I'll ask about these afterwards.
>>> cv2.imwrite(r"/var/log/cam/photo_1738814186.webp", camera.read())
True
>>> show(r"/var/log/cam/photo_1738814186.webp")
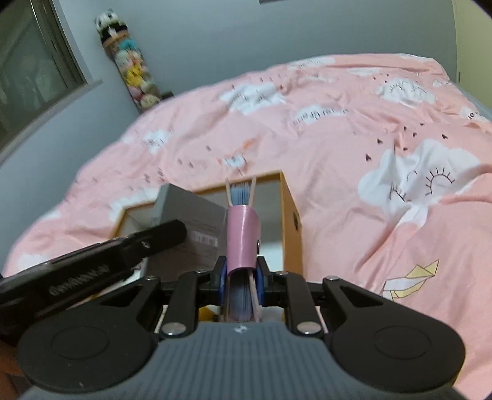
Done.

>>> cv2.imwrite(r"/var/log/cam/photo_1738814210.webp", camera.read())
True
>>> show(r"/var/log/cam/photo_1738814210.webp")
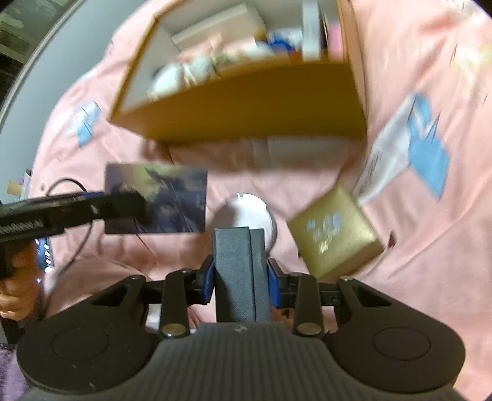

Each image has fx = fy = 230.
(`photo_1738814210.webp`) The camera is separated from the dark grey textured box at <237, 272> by 115 millimetres.
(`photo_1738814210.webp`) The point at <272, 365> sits 43 millimetres from the camera.
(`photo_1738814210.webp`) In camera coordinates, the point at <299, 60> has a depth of 118 millimetres.
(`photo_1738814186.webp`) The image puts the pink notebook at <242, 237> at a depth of 120 millimetres.
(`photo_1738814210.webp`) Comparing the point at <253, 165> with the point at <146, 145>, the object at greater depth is the point at <146, 145>.
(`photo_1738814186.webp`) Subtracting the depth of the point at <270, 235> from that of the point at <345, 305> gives -246 millimetres.
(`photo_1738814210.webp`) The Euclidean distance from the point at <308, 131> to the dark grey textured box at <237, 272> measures 153 millimetres.
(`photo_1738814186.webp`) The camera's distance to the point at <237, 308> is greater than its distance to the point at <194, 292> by 29 millimetres.
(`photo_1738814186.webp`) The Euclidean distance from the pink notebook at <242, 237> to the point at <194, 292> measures 48 millimetres.
